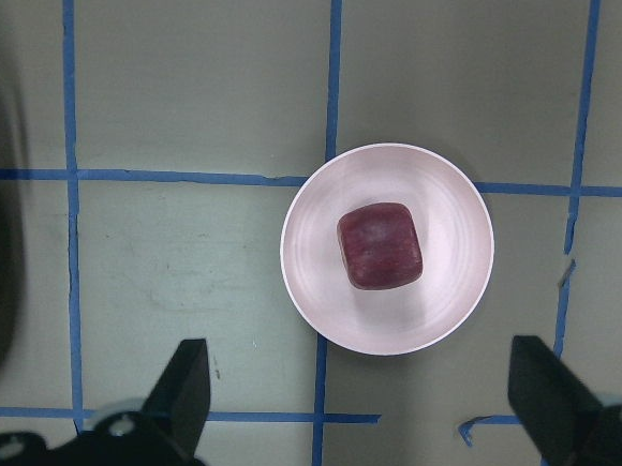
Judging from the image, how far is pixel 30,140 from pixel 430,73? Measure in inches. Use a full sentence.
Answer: The 3D distance between pixel 30,140 and pixel 430,73 comes to 14.5 inches.
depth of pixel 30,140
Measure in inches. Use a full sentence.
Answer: Relative to the camera, pixel 30,140 sits at a depth of 18.1 inches.
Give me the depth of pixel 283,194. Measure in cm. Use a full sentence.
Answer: From the viewpoint of this photo, pixel 283,194 is 47.1 centimeters away.
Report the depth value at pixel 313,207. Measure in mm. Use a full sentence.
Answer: The depth of pixel 313,207 is 459 millimeters.
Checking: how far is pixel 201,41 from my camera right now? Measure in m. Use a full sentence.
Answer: Pixel 201,41 lies at roughly 0.449 meters from the camera.
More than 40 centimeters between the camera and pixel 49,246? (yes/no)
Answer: yes
